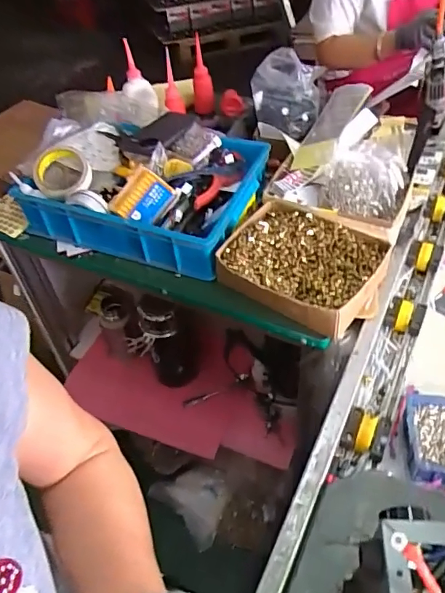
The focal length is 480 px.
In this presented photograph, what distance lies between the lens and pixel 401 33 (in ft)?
3.730

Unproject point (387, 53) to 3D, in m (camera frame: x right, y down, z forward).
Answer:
(0.419, -0.616, 1.201)

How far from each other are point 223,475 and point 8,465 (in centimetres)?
102.0

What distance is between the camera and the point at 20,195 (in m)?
0.801

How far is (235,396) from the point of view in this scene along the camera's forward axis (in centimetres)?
104.7

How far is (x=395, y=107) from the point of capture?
1.147 m

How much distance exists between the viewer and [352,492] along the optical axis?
0.505 meters

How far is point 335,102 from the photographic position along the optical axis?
95.3cm

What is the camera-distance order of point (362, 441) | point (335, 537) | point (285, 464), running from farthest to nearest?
1. point (285, 464)
2. point (362, 441)
3. point (335, 537)

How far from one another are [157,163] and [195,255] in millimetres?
225

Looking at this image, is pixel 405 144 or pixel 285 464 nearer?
pixel 405 144

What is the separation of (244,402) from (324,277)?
43.9 cm

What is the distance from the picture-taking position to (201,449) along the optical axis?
0.998 m

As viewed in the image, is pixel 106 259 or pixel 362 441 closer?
pixel 362 441

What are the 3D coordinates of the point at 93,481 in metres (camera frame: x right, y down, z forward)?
(-0.105, 0.150, 0.396)

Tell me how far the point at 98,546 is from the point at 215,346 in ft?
2.144

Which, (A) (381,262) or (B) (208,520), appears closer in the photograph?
(A) (381,262)

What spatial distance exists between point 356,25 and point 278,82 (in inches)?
18.61

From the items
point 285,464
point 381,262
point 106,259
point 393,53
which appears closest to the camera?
point 381,262

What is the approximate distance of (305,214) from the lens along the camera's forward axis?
0.761 meters

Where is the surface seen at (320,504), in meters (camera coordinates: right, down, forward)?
(0.101, 0.213, 0.498)

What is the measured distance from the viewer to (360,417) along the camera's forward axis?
59.5 cm

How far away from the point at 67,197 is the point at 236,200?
0.882 ft
